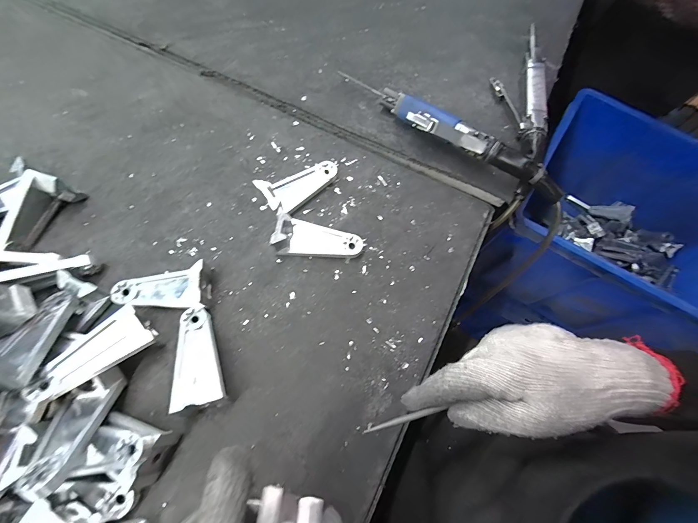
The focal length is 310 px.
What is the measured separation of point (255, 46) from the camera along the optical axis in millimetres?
454

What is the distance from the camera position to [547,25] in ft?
1.61

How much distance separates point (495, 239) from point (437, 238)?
368 mm

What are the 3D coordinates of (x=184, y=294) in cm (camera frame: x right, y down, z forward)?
(-17.0, 3.4, 32.4)

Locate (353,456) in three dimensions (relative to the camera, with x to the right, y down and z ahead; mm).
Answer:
(4, 180, 291)

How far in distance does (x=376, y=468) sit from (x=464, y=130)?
37.2 cm

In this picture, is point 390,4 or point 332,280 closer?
point 332,280

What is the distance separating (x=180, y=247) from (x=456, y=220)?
0.32m

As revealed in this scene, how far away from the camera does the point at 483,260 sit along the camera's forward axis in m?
0.73

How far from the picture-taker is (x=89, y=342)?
275 mm

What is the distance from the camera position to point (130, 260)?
33.9 centimetres

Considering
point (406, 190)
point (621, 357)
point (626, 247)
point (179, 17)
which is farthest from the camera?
point (626, 247)

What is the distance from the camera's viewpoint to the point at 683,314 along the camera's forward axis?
56.1 cm

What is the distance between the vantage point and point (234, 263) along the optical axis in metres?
0.34

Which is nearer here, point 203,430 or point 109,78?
point 203,430

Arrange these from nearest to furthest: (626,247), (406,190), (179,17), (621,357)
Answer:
(621,357) → (406,190) → (179,17) → (626,247)

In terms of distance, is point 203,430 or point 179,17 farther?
point 179,17

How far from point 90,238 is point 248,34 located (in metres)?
0.36

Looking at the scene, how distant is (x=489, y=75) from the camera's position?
453 mm

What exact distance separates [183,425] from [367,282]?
0.22 meters

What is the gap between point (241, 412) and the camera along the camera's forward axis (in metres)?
0.30

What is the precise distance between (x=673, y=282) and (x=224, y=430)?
1.07m

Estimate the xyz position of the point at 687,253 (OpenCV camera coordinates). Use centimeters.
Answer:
(85.7, -2.1, 79.5)
